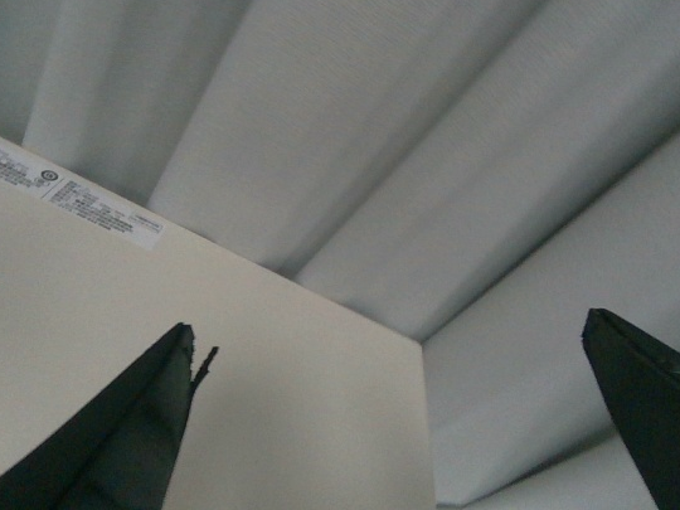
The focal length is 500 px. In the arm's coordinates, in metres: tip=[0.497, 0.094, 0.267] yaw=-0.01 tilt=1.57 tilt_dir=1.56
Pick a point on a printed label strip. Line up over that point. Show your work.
Printed label strip: pixel (52, 189)
Where the gripper would land: below the picture
Offset right in the picture ≈ -0.112 m
Offset up in the picture ≈ 0.164 m
Picture right, in the arm's axes = (cos(yaw), sin(yaw)) = (cos(-0.01), sin(-0.01)) = (1.000, -0.010)
Picture up, in the arm's axes = (-sin(yaw), cos(yaw)) = (0.010, 1.000)
Move = offset right × picture right + offset up × picture up = -0.112 × (1.000, -0.010) + 0.164 × (0.010, 1.000) = (-0.110, 0.165) m
Goal = tip + move = (0.497, 0.094) + (-0.110, 0.165) = (0.387, 0.259) m
Length of the move = √((-0.110)² + 0.165²) = 0.198 m
Lined up before moving (within 0.02 m)? 0.198 ≥ 0.02, so no
